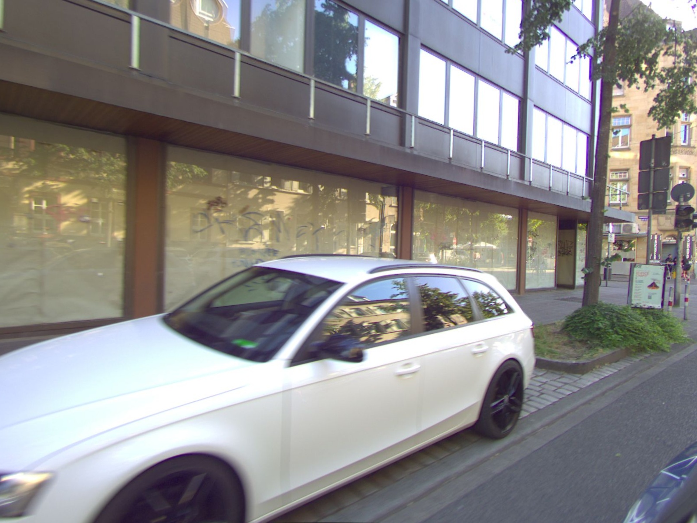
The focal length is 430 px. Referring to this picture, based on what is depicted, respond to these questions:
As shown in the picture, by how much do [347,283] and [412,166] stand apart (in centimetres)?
616

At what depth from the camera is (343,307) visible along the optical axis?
4411 millimetres

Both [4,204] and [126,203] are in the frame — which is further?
[126,203]

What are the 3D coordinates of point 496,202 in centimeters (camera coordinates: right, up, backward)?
(448, 171, -1337)

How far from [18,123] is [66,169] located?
0.73 m

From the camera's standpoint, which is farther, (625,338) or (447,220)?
(447,220)

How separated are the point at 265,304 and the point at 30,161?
4.05 metres

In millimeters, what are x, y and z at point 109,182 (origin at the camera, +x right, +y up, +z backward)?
(-3439, 1097, -6063)

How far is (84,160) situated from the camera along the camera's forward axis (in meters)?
5.81

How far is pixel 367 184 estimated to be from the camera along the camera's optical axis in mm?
9577

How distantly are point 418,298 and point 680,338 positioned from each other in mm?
5679

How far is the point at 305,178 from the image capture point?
8.41 metres

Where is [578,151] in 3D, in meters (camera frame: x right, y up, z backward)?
(9.74, 4.48, -18.81)

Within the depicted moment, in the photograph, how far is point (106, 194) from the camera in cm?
603

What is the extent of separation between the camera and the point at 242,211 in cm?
750

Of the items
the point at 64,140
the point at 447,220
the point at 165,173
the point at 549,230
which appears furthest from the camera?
the point at 549,230

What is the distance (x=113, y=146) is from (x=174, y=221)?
1338 mm

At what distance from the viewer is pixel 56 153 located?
18.3 feet

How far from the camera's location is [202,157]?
6.97m

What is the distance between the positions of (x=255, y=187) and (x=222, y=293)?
4463mm

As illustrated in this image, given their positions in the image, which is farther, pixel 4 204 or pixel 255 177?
pixel 255 177

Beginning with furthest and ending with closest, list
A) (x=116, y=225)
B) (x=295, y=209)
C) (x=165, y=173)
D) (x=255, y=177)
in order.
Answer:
(x=295, y=209) > (x=255, y=177) > (x=165, y=173) > (x=116, y=225)

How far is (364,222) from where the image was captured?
956 cm
